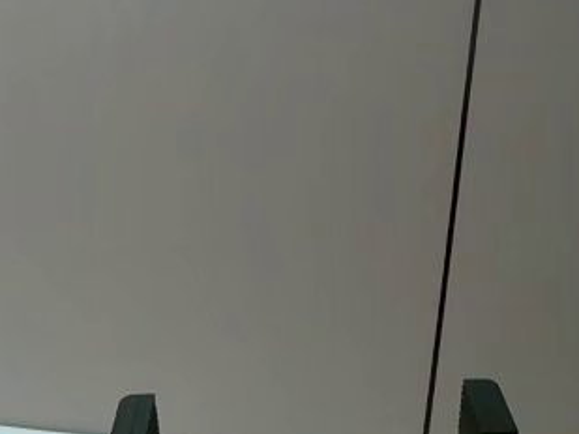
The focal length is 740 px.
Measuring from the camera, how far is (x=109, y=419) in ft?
1.865

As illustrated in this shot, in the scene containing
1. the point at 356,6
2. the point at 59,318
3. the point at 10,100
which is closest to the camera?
the point at 356,6

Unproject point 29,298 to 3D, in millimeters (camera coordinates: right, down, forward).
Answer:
(-193, 60, 549)

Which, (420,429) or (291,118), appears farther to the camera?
(420,429)

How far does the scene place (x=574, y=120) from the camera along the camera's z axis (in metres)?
0.480

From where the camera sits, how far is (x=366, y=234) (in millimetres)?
514

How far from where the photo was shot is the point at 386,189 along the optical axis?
19.87 inches

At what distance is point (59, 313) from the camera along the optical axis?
0.550 meters

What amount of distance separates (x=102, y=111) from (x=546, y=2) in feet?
0.993

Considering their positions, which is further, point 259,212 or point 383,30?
point 259,212

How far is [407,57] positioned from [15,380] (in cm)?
37.7

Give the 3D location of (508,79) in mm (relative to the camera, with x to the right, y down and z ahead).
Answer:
(143, -90, 478)

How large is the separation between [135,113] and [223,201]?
0.281 ft

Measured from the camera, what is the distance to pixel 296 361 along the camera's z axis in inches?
21.35

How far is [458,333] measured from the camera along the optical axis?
1.723ft

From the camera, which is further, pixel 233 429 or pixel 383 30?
pixel 233 429

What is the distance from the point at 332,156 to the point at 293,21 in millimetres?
94

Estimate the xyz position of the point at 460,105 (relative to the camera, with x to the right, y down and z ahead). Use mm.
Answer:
(113, -74, 486)

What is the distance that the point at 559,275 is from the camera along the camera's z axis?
0.507 meters

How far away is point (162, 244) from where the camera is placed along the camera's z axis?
52.9cm

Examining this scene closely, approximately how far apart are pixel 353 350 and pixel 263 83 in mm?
202

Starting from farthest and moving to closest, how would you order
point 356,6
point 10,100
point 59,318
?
point 59,318 > point 10,100 > point 356,6

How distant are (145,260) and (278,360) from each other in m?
0.121
